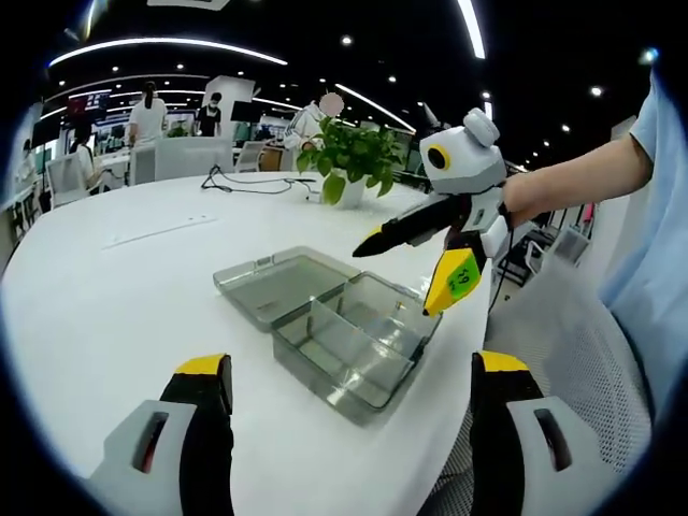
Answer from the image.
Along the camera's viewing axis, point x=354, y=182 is 67.8 cm out.
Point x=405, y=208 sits 100.9 cm from the camera.
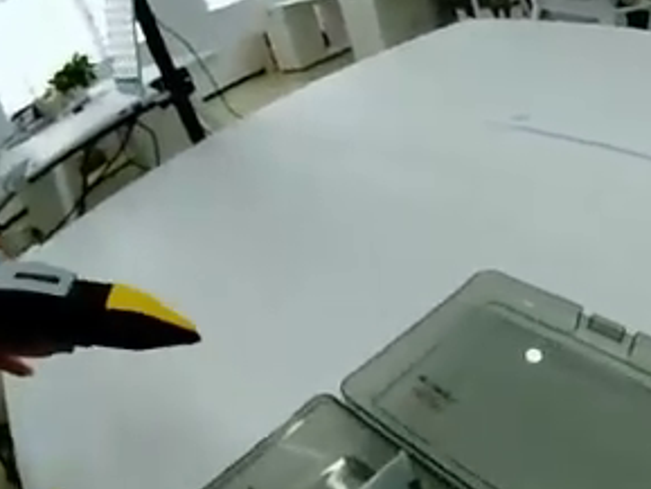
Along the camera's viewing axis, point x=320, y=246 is 39.2 cm out.
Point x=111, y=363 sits 34.8 cm from the camera.
